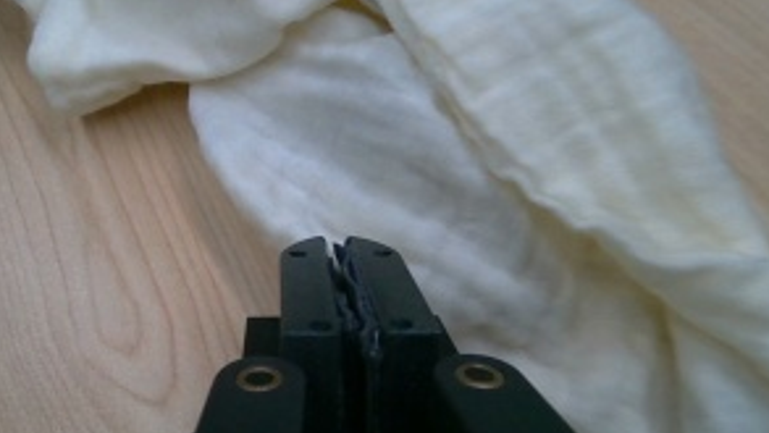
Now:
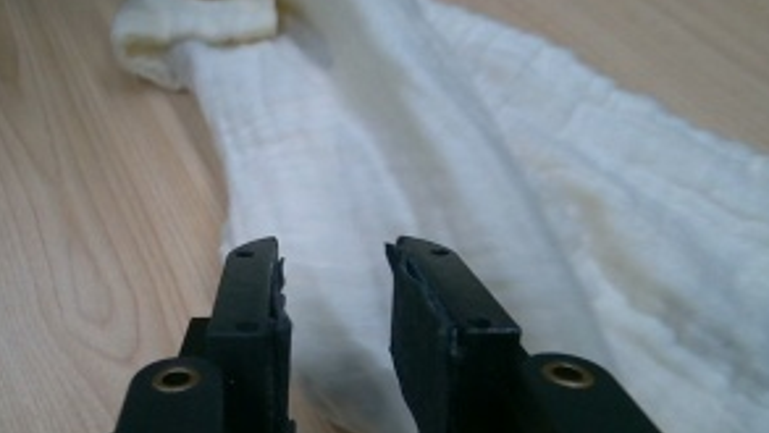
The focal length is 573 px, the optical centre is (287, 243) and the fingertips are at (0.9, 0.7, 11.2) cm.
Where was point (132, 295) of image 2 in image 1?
[166, 315]
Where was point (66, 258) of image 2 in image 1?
[84, 263]
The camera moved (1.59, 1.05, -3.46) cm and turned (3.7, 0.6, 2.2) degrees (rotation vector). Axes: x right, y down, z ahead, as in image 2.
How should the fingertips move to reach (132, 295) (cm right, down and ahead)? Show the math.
Same point in image 1: (166, 315)
Lens distortion: small
Corrected for the turn = (166, 315) rotated by (-3.7, -0.6, -2.2) degrees = (162, 358)
Disparity in y = 358 - 295 = 63 px
Pixels from centre = 358 - 243 = 115 px
Depth = (focal length · move down - pixels from centre · move ahead) / disparity = (573 · 1.05 - 115 · (-3.46)) / 63 = (601.65 - (-397.9)) / 63 = 999.55 / 63 = 15.9 cm
Right of the camera = (x - centre x) · depth / focal length = (132 - 287) · 15.9 / 573 = -4.3 cm
Down from the camera = (y - centre y) · depth / focal length = (295 - 243) · 15.9 / 573 = 1.4 cm
Offset = (right, down, depth) - fingertips = (-4.3, 1.4, 15.9) - (0.9, 0.7, 11.2) = (-5.2, 0.7, 4.7) cm
Would the fingertips close on that exact spot? no
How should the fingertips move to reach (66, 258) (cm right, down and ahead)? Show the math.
Same point in image 1: (84, 263)
Lens distortion: small
Corrected for the turn = (84, 263) rotated by (-3.7, -0.6, -2.2) degrees = (78, 308)
Disparity in y = 308 - 258 = 50 px
Pixels from centre = 308 - 243 = 65 px
Depth = (focal length · move down - pixels from centre · move ahead) / disparity = (573 · 1.05 - 65 · (-3.46)) / 50 = (601.65 - (-224.9)) / 50 = 826.55 / 50 = 16.5 cm
Right of the camera = (x - centre x) · depth / focal length = (66 - 287) · 16.5 / 573 = -6.4 cm
Down from the camera = (y - centre y) · depth / focal length = (258 - 243) · 16.5 / 573 = 0.4 cm
Offset = (right, down, depth) - fingertips = (-6.4, 0.4, 16.5) - (0.9, 0.7, 11.2) = (-7.3, -0.3, 5.3) cm
Would the fingertips close on that exact spot? no
